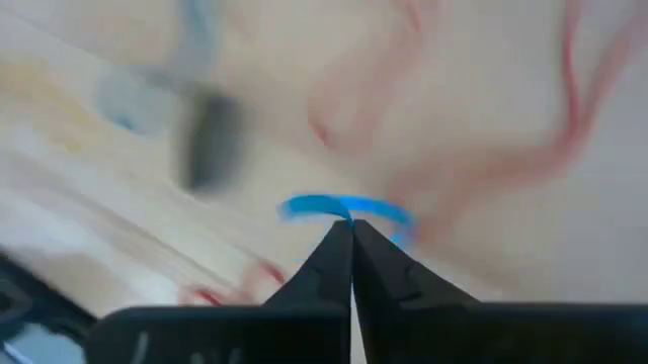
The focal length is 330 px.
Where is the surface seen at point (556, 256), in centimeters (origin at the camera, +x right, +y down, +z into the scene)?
(10.7, 3.5, 14.9)

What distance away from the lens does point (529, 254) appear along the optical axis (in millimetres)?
152

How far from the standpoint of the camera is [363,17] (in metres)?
0.160

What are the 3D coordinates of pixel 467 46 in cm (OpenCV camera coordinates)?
(6.6, -6.1, 14.7)

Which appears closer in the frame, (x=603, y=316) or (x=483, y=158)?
(x=603, y=316)

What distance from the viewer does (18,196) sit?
0.276 metres

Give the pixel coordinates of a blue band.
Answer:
[344, 210]

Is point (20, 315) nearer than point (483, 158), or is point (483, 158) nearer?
point (483, 158)

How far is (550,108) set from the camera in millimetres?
141

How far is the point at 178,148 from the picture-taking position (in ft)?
0.692

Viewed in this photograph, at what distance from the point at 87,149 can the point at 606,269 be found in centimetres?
31.8

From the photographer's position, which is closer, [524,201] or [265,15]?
[524,201]

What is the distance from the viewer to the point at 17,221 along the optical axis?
282mm

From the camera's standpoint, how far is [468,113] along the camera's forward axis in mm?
152

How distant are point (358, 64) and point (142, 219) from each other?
0.182m

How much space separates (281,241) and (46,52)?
223 millimetres

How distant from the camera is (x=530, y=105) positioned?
143mm

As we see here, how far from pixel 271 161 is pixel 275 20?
7.6 cm
